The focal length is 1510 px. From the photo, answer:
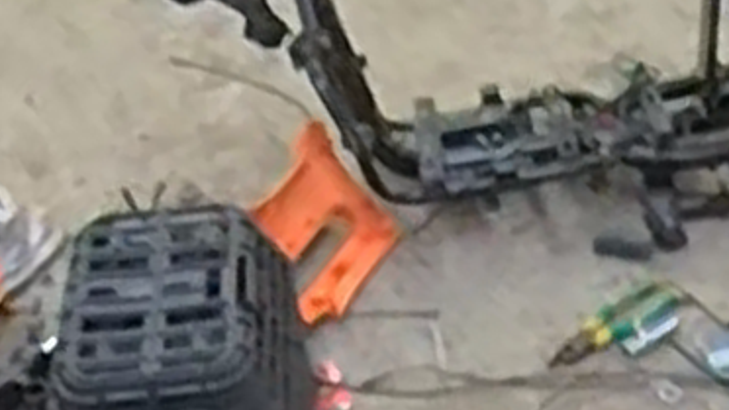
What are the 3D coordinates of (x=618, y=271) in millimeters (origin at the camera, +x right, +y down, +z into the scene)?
(322, 84, 1908)

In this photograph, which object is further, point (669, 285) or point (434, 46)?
point (434, 46)

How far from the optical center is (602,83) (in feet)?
7.138

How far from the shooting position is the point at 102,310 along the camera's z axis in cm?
156.1

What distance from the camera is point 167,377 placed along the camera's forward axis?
1.491m

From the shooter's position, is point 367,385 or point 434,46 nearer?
point 367,385

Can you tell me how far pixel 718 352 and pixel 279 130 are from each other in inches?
26.62

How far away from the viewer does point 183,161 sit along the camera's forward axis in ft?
6.735

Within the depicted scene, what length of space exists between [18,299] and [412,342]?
0.491 m

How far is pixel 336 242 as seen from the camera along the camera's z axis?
1.909 metres

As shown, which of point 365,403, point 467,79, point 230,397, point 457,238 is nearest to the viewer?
point 230,397

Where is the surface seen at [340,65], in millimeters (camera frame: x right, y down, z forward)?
(-29, -168, 1843)

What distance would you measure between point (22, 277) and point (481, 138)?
0.616m

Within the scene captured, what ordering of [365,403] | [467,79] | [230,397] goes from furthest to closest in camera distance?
[467,79], [365,403], [230,397]

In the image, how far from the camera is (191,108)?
2192 millimetres

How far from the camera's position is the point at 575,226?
76.24 inches

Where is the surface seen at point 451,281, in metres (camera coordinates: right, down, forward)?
(0.110, 0.097, 1.909)

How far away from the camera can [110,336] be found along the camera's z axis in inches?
60.62

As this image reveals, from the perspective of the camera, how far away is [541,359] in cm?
178.7

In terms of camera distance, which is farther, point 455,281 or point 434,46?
point 434,46

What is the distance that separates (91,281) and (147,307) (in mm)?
74

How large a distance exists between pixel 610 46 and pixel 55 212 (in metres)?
0.843

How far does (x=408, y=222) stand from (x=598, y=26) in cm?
52.5
